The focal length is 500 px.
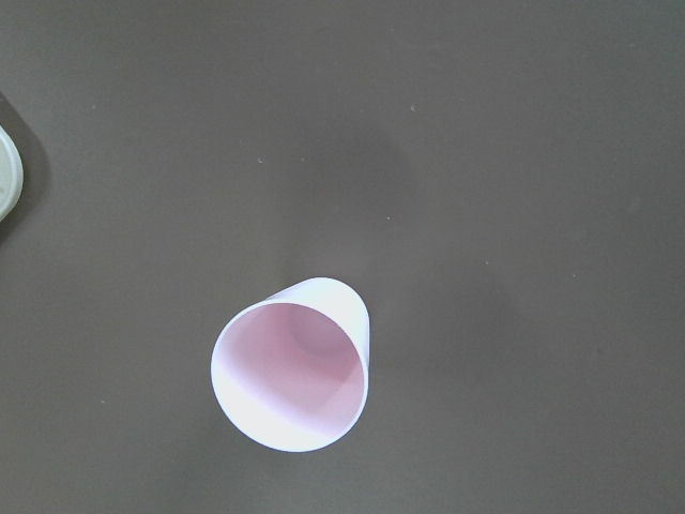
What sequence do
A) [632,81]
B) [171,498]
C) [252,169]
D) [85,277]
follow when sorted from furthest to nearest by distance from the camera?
[171,498] → [85,277] → [252,169] → [632,81]

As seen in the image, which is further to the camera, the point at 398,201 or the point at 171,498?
the point at 171,498

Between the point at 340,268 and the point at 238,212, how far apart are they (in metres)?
0.072

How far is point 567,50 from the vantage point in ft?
0.835

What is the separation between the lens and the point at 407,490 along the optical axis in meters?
0.328

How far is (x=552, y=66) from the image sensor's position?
0.844ft

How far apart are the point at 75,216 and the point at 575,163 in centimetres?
30.7

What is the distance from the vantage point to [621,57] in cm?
25.1

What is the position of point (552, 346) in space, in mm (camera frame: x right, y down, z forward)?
(122, 50, 289)

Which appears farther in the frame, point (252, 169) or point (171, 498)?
point (171, 498)

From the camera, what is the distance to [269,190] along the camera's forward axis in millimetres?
299

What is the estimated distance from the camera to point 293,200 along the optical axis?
0.298 metres

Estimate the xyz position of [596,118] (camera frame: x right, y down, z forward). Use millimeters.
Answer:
(132, -74, 259)

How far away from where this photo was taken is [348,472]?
13.13 inches

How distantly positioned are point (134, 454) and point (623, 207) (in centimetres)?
36.0

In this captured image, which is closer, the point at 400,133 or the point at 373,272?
the point at 400,133

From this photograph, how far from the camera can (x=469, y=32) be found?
0.261 m

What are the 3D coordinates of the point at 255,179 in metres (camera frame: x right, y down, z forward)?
(-0.053, -0.048, 0.299)

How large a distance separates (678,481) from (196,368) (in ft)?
1.005

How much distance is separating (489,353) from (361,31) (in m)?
0.198

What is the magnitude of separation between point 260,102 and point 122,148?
0.311ft

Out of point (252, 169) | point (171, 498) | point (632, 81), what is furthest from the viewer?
point (171, 498)

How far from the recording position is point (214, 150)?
300mm
